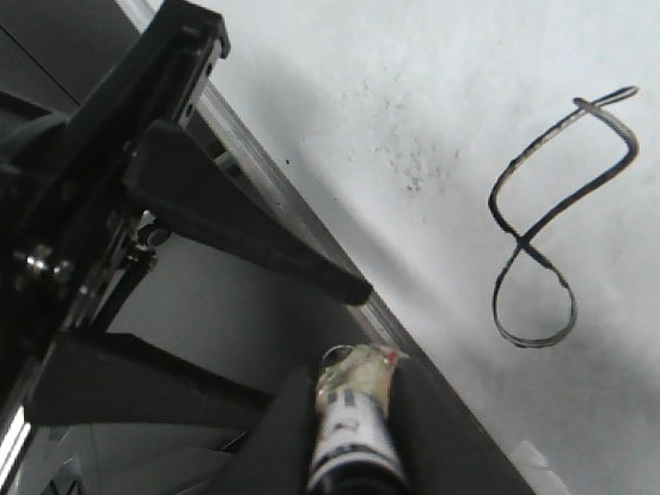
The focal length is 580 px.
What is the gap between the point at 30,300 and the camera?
0.508ft

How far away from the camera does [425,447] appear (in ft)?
0.255

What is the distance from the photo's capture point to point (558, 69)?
0.565 feet

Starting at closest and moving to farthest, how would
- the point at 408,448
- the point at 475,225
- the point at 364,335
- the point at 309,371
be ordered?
the point at 408,448 → the point at 309,371 → the point at 475,225 → the point at 364,335

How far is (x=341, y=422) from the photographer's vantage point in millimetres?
85

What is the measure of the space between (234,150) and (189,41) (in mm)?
137

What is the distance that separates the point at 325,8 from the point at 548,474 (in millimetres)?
198

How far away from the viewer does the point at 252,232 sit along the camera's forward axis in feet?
0.510

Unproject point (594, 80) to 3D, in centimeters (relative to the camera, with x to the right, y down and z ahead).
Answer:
(7.5, -4.7, 16.5)

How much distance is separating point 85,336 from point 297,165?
0.154 meters

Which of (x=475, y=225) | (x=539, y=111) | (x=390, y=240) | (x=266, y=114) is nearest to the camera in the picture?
(x=539, y=111)

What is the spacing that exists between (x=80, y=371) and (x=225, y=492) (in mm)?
90

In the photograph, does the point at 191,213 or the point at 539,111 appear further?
the point at 539,111

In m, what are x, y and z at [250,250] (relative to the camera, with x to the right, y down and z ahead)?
(-0.021, 0.001, 0.158)

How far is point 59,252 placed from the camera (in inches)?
6.25

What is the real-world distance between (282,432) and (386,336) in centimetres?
17.3

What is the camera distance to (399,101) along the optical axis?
0.727ft

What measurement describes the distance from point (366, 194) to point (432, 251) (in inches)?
1.59

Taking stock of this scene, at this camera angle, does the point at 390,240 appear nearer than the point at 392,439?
No

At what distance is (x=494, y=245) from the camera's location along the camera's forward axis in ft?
0.669

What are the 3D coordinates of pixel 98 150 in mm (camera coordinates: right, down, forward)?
(-63, -27, 163)

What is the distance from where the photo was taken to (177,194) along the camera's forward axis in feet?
0.501

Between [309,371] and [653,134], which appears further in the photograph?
[653,134]
